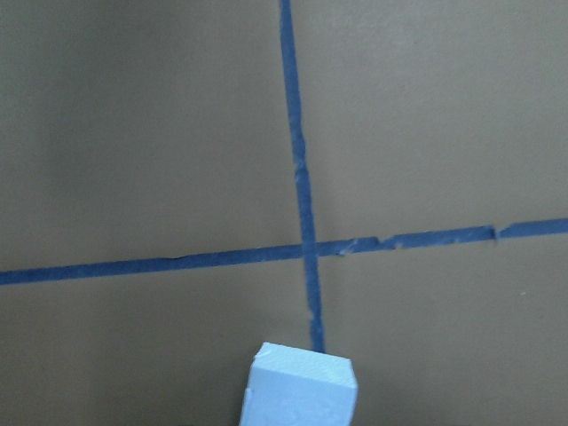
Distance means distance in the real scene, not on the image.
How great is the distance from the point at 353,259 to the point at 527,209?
12.2 cm

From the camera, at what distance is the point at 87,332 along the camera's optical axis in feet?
0.954

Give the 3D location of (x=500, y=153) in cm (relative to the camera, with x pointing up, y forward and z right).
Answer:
(4.0, 28.1, 14.7)

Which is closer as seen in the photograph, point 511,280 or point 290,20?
point 511,280

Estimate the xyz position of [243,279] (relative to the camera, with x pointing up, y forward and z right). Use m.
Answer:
(-0.047, 0.286, -0.029)

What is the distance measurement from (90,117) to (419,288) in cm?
26.5

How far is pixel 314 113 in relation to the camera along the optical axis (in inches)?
11.46

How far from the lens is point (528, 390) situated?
26.9cm

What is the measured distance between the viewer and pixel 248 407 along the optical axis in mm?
228

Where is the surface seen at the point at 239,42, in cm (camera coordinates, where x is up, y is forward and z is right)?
(12.3, 29.8, -3.3)

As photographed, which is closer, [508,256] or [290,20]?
[508,256]

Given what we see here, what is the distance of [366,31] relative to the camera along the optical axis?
0.293 metres

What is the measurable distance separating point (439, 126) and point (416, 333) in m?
0.142

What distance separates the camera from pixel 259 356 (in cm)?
25.1

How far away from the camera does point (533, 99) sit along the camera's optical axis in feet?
0.925

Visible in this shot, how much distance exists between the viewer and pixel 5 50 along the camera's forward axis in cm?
31.1

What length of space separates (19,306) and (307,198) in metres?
0.222

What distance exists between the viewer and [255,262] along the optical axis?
28.6 cm

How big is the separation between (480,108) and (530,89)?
0.037 metres

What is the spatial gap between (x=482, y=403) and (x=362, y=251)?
12.6cm
